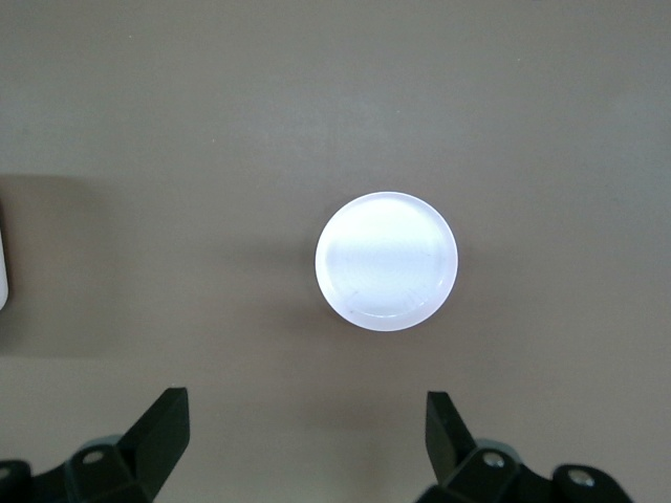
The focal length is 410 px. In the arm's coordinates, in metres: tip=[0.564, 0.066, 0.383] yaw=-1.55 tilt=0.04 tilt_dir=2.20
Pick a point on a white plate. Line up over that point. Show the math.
White plate: at (385, 261)
Spot straight below the gripper: (337, 258)
Gap right in the picture ≈ 0.064 m
Gap up in the picture ≈ -0.005 m
Picture right, in the arm's axes = (cos(yaw), sin(yaw)) = (cos(-1.55), sin(-1.55)) = (0.021, -1.000)
Picture up, in the arm's axes = (-sin(yaw), cos(yaw)) = (1.000, 0.021)
Move = gap right × picture right + gap up × picture up = 0.064 × (0.021, -1.000) + (-0.005) × (1.000, 0.021) = (-0.004, -0.064) m
Goal = tip + move = (0.564, 0.066) + (-0.004, -0.064) = (0.560, 0.002) m
Length of the move = √((-0.004)² + (-0.064)²) = 0.064 m
Lined up to begin with (within 0.02 m)? 0.064 ≥ 0.02, so no
